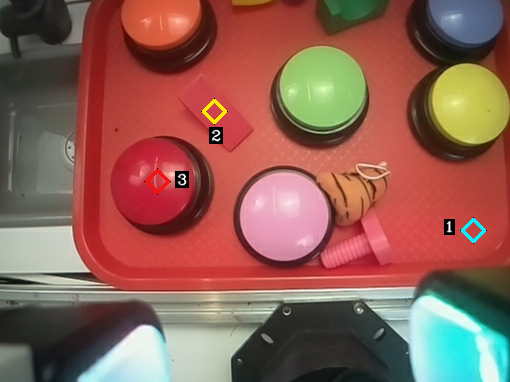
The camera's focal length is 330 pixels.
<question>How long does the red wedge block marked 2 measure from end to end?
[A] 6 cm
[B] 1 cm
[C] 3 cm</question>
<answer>[A] 6 cm</answer>
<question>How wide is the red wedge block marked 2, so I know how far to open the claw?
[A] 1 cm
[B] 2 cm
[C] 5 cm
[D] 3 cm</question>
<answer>[D] 3 cm</answer>
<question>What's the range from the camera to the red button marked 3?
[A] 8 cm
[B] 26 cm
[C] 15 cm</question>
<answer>[B] 26 cm</answer>
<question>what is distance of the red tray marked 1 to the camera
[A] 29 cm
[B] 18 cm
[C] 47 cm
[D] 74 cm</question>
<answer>[A] 29 cm</answer>
